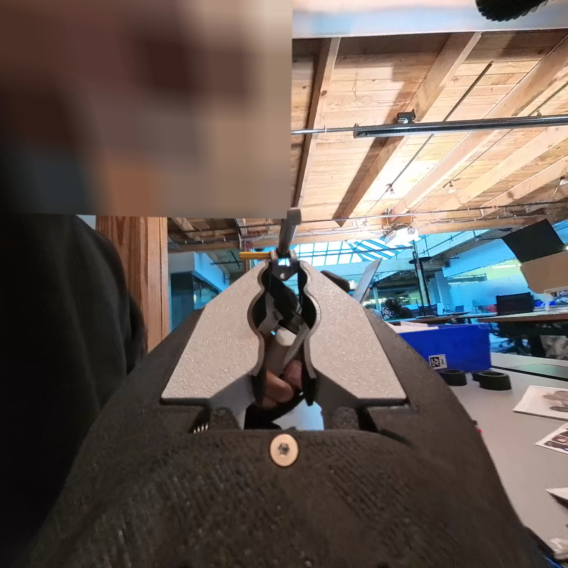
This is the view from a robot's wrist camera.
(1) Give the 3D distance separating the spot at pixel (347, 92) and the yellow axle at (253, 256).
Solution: 3.49 m
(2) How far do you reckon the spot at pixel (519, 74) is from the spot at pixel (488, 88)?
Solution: 0.29 m
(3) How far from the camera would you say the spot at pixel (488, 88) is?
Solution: 2.89 m
